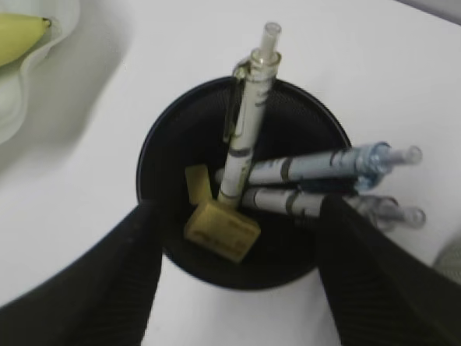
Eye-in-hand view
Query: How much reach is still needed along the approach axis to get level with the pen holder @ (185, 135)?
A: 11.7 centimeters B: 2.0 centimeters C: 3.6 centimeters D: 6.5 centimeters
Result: D
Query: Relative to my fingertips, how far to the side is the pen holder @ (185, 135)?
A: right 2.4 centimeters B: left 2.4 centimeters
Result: B
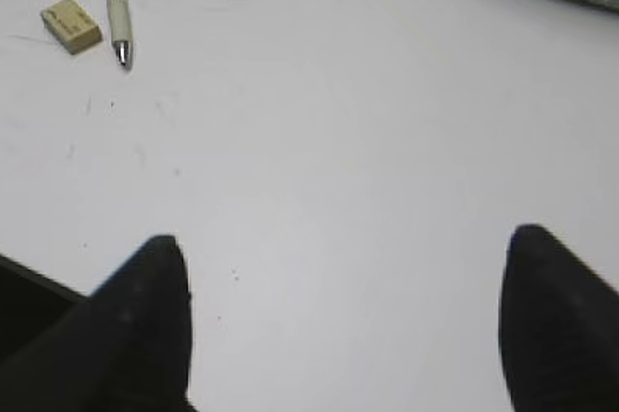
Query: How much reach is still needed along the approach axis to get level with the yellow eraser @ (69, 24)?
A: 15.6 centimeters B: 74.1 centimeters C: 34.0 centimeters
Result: C
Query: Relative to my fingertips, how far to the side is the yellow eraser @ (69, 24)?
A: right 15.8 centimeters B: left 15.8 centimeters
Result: B
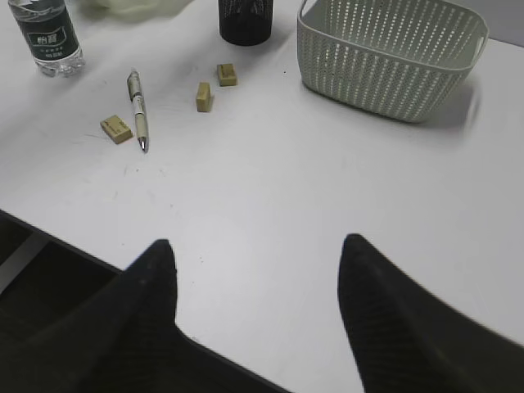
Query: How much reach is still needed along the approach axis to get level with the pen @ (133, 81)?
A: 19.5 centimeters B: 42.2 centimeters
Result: B
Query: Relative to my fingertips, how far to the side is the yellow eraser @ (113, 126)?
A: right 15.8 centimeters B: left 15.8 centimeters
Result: B
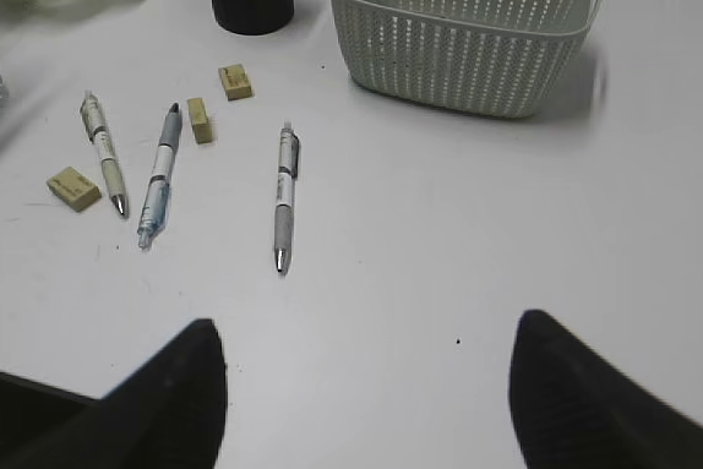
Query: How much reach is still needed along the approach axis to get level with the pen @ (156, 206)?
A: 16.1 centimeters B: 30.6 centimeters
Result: B
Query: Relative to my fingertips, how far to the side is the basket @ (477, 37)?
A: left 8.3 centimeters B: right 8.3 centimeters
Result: B
